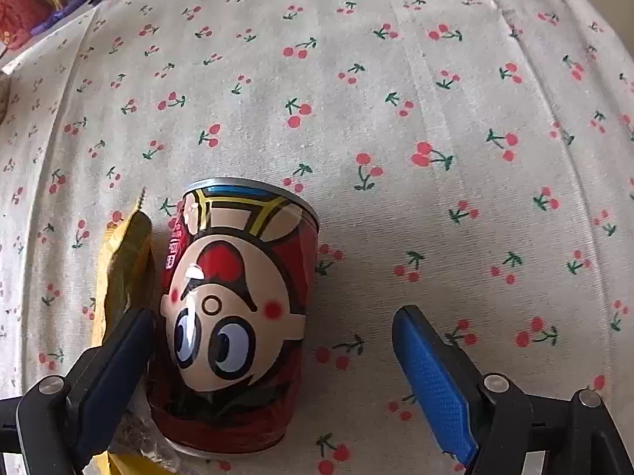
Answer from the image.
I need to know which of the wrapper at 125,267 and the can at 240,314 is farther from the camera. The wrapper is farther.
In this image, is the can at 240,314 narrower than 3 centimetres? no
